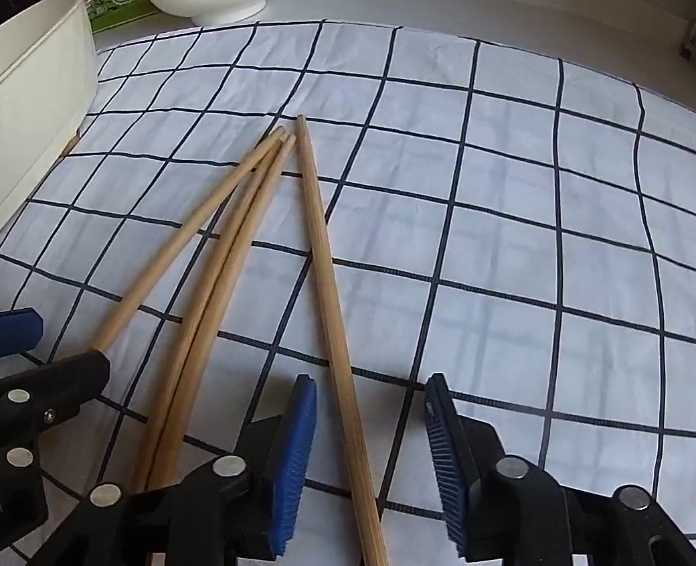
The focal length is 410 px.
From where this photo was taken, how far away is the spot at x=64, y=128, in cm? 19.5
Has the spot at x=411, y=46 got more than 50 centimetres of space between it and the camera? no
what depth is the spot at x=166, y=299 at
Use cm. 15.0
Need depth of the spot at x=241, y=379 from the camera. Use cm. 13.2
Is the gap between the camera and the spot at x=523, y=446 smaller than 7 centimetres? no
